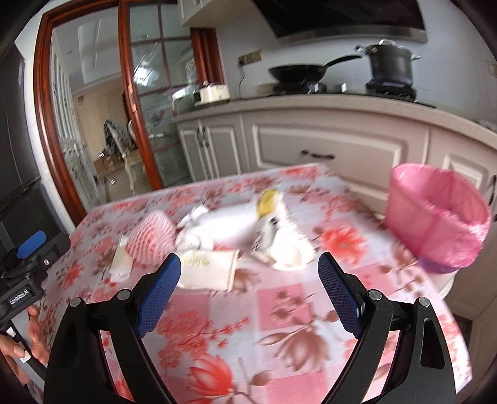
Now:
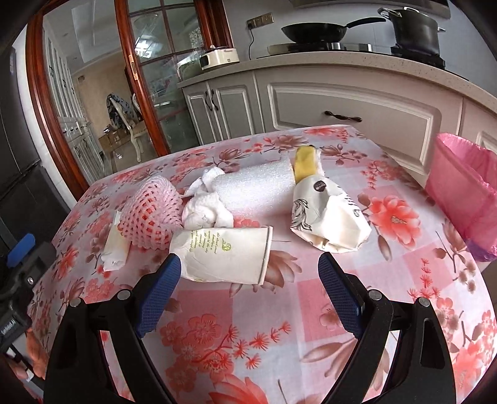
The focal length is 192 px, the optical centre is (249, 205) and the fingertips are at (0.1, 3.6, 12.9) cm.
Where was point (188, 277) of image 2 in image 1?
[179, 285]
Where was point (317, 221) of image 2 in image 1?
[268, 247]
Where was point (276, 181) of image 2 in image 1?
[245, 217]
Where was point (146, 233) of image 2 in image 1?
[149, 253]
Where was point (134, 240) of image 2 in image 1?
[138, 258]
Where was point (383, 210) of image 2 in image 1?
[333, 237]
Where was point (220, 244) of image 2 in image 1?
[201, 262]
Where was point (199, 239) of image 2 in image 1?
[187, 258]
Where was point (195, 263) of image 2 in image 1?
[184, 275]
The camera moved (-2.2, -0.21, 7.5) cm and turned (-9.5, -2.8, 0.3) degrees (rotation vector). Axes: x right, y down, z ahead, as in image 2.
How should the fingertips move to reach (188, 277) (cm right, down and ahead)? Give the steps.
Same point in image 1: (179, 285)
Lens distortion: too large to triangulate
Depth ≈ 16.4 cm
Right of the camera ≈ -5.8 cm
Down from the camera ≈ 6.8 cm
Offset = (right, down, depth) − fingertips = (-5.8, 6.8, 16.4) − (0.1, 3.6, 12.9) = (-5.9, 3.2, 3.5) cm
Between the fingers? no
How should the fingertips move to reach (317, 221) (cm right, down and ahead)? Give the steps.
Same point in image 1: (268, 247)
Lens distortion: small
Without the rotation = (268, 247) rotated by (9.5, 2.8, -0.3) degrees = (277, 215)
Disparity in x = 277 − 317 = -40 px
Pixels from centre = 277 − 249 = 28 px
Depth = (focal length × move right − pixels from centre × move ahead) ÷ disparity = (192 × (-2.2) − 28 × 7.5) ÷ (-40) = (-422.4 − 210) ÷ (-40) = -632.4 ÷ (-40) = 15.8 cm
Right of the camera ≈ 5.8 cm
Down from the camera ≈ 1.4 cm
Offset = (right, down, depth) − fingertips = (5.8, 1.4, 15.8) − (0.1, 3.6, 12.9) = (5.7, -2.2, 2.9) cm
Between the fingers? no
